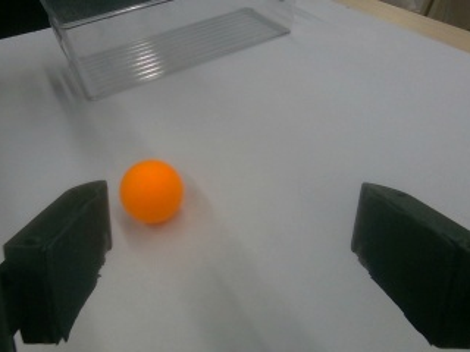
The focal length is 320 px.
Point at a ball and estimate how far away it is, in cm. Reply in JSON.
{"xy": [152, 191], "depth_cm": 18.8}
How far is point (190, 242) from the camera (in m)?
0.202
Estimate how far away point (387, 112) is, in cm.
27.7
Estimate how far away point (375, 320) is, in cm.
16.4
